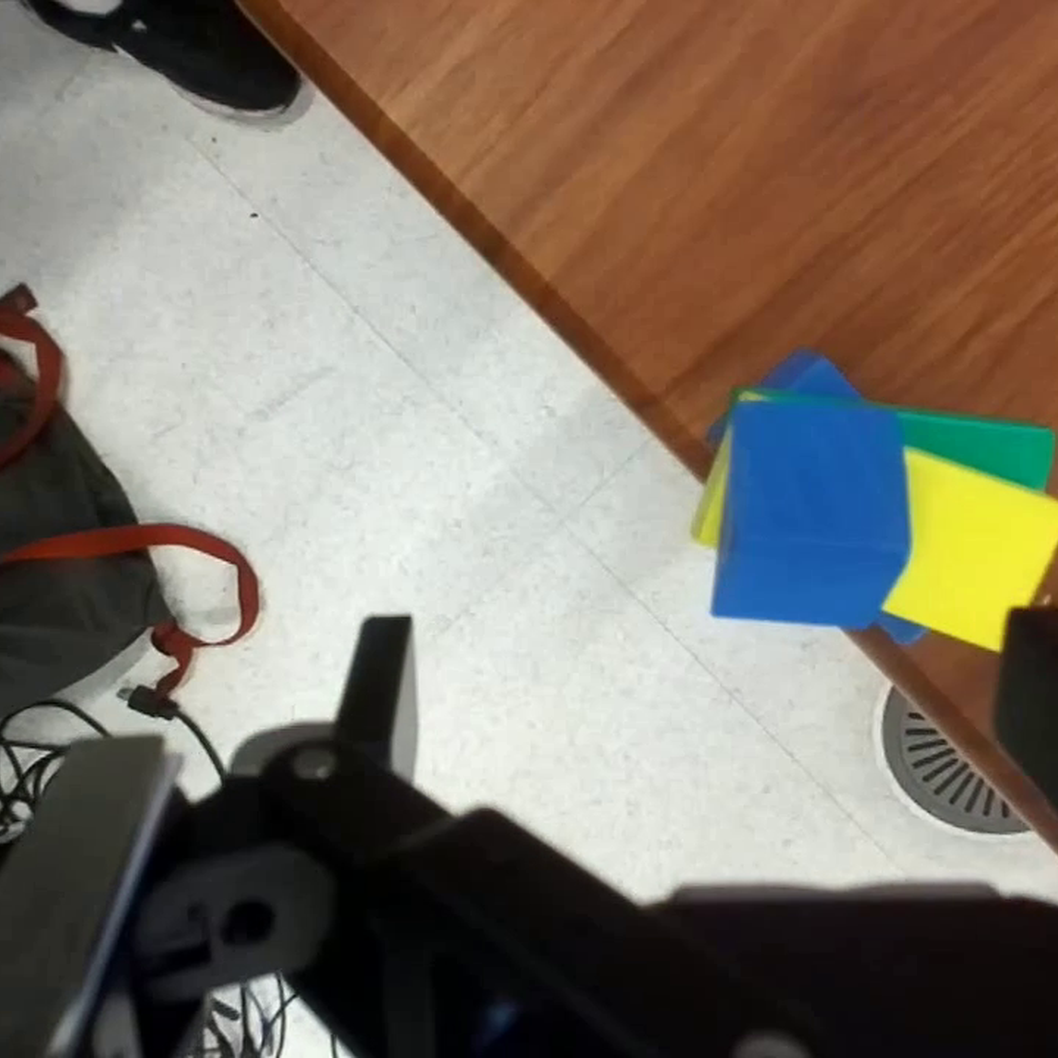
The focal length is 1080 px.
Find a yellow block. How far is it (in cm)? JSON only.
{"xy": [989, 523], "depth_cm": 18.1}
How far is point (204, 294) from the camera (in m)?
1.018
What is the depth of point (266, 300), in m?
1.015
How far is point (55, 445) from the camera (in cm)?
104.2
